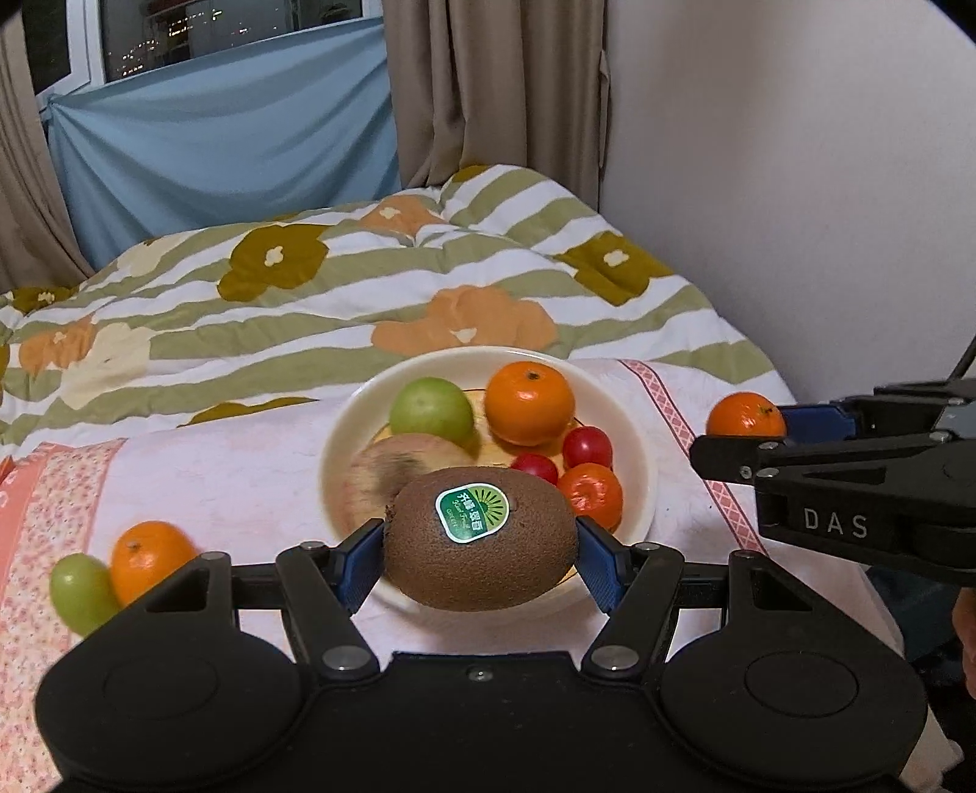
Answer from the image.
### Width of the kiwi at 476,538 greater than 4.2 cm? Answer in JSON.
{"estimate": true}

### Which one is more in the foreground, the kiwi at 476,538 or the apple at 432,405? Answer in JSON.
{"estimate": "kiwi"}

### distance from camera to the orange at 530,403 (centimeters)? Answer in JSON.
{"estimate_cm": 27.3}

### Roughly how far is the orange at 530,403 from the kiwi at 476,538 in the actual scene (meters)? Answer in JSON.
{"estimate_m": 0.161}

